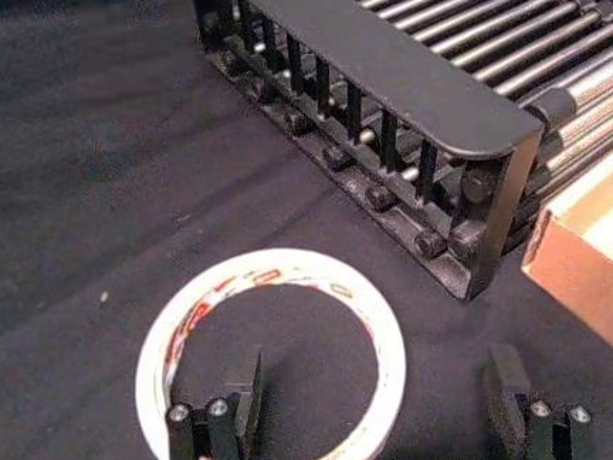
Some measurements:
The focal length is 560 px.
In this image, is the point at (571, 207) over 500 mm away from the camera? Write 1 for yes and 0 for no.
0
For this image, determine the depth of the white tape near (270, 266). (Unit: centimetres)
22.5
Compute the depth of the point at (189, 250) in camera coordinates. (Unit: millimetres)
245
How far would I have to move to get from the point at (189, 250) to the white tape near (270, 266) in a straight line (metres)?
0.041
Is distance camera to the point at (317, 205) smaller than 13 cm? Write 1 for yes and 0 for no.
0
